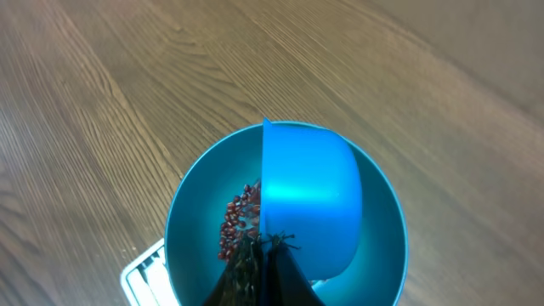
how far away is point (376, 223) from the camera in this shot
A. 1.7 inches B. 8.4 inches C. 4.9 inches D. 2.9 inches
B. 8.4 inches
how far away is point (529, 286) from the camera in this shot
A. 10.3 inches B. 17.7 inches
A. 10.3 inches
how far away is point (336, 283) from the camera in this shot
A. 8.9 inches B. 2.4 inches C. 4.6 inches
A. 8.9 inches
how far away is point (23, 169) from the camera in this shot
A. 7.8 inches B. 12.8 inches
B. 12.8 inches
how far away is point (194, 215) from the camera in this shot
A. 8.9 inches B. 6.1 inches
A. 8.9 inches
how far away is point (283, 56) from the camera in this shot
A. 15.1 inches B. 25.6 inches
A. 15.1 inches
